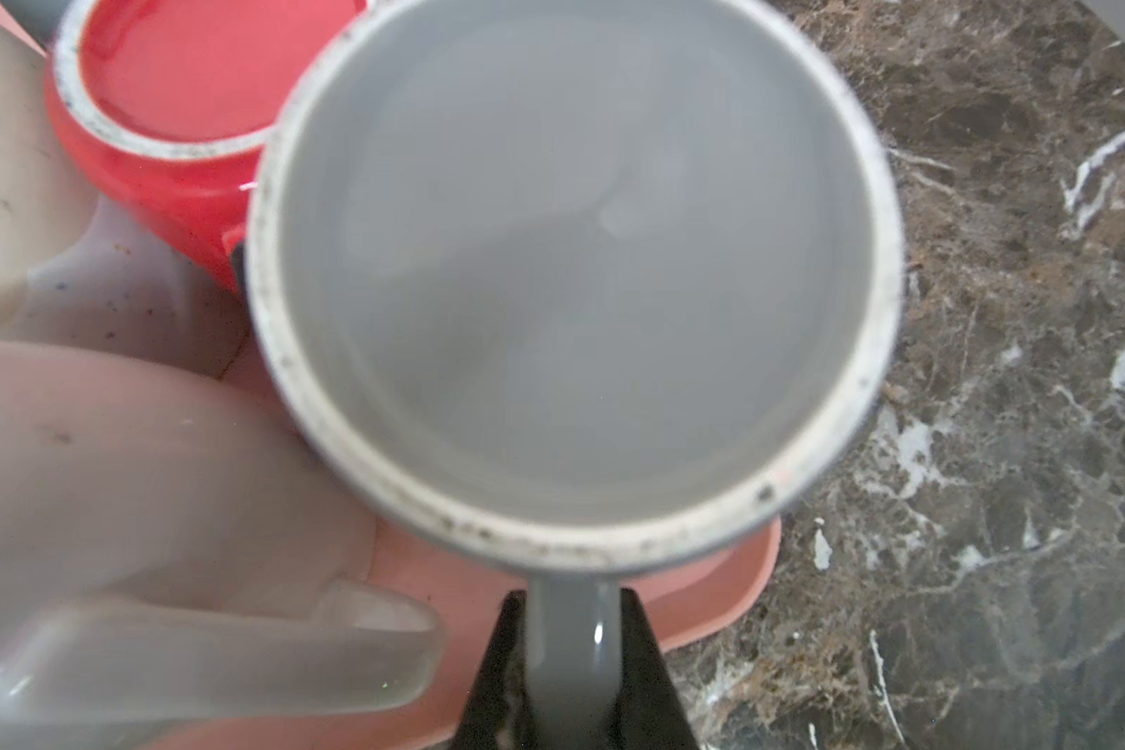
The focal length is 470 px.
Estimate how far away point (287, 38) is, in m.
0.10
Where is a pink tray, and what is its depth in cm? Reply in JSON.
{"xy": [697, 596], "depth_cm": 14.4}
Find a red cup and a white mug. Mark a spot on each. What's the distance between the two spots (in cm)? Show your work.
Red cup: at (196, 26), depth ~ 10.3 cm
White mug: at (135, 543), depth ~ 7.3 cm
Difference across the image ~ 9.5 cm
Depth difference = 10.3 - 7.3 = 3.0 cm
Total distance = sqrt(difference across the image**2 + depth difference**2) = sqrt(9.5**2 + 3.0**2) = 10.0 cm
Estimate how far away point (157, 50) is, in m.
0.10
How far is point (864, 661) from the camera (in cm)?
14.5
